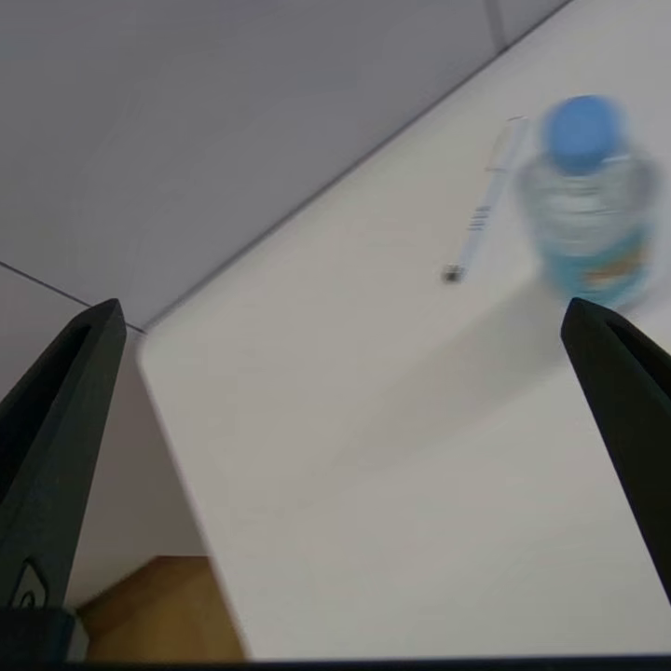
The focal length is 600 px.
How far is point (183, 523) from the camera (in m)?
0.966
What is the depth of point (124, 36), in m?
0.357
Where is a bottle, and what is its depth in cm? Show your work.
Position in the image: (589, 184)
Endpoints: (518, 189), (654, 208)
Size in the image = √((654 − 518)² + (208 − 189)²) = 137 px
Physical size ≈ 6.7 cm
Distance = focal length × physical size ÷ size in the image = 600 × 6.7 ÷ 137 = 29.3 cm
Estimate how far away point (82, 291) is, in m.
0.496
